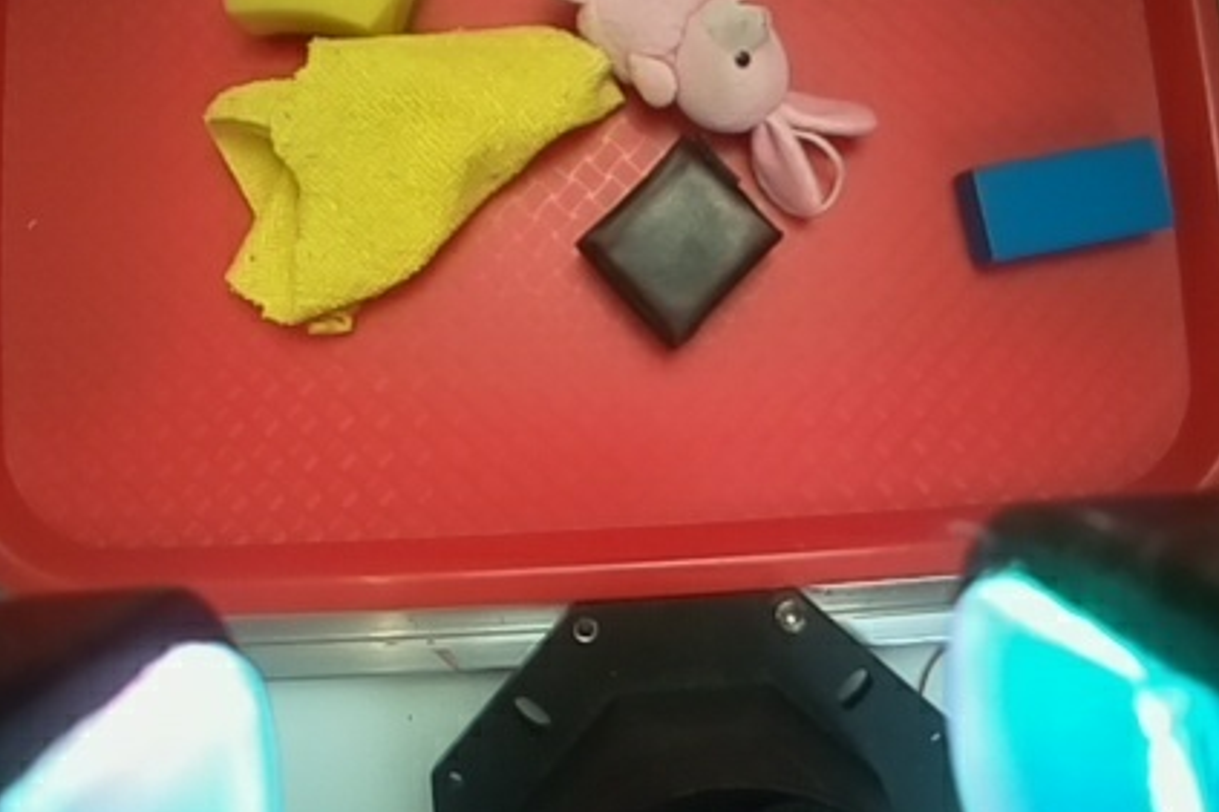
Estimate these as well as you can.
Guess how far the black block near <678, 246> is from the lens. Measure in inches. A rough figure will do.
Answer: Roughly 10 inches
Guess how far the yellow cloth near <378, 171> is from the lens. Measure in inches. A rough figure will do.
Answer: Roughly 10 inches
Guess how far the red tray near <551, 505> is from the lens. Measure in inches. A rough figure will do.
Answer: Roughly 11 inches
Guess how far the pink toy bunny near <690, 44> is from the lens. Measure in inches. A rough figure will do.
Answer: Roughly 10 inches
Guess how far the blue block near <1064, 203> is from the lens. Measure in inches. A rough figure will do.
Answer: Roughly 11 inches
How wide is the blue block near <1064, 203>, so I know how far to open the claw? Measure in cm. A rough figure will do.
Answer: Roughly 3 centimeters
